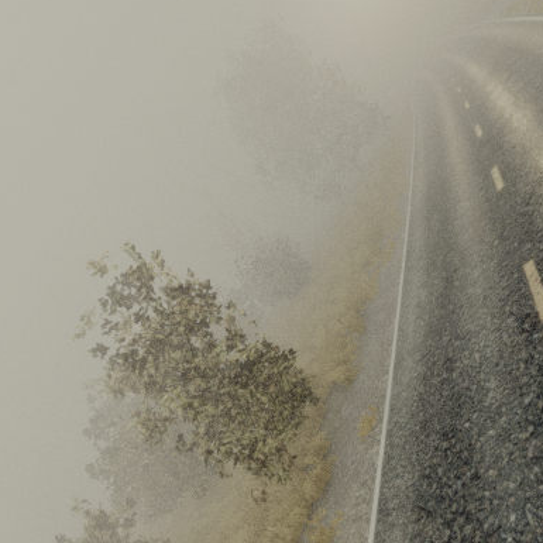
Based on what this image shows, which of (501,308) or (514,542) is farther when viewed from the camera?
(501,308)

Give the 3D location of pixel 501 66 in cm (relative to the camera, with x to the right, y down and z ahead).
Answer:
(878, -768, 1714)

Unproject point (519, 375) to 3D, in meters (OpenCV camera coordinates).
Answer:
(3.07, 1.28, 5.10)

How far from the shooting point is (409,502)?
18.4ft

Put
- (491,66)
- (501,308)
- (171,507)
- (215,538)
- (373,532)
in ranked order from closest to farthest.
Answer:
(373,532) < (501,308) < (215,538) < (491,66) < (171,507)

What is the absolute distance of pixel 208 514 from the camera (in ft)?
54.5

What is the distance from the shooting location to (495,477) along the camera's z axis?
441 cm

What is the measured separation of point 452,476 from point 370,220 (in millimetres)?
19070

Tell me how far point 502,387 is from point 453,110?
60.3ft

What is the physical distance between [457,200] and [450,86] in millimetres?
17411

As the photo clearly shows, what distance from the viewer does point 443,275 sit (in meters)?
9.49

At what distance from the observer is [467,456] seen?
199 inches

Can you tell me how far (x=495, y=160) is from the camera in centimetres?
1096

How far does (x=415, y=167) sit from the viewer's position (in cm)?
2121

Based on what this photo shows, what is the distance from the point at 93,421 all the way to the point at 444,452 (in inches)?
719

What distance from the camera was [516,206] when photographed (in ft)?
26.9

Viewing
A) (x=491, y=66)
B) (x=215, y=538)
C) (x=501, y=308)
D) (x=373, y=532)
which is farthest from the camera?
(x=491, y=66)

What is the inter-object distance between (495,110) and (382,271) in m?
6.07

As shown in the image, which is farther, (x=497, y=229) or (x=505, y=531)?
(x=497, y=229)

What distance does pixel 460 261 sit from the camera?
29.7 feet

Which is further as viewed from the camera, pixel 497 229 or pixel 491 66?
pixel 491 66
